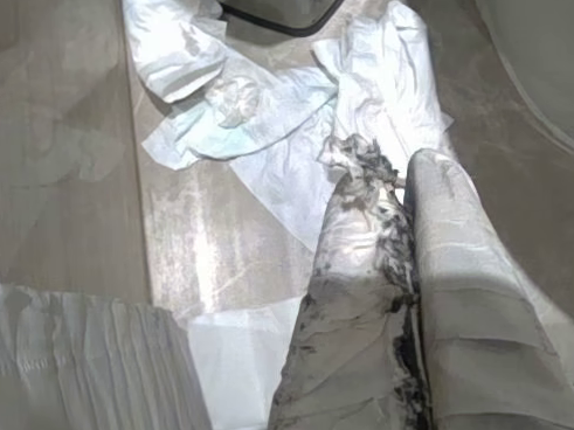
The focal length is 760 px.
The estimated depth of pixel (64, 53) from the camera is 0.581 m.
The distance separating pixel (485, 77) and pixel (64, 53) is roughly 0.378 m.
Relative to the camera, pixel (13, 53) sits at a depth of 0.493 m.
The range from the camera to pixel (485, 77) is 0.709 m.
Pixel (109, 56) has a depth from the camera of 0.693 m.
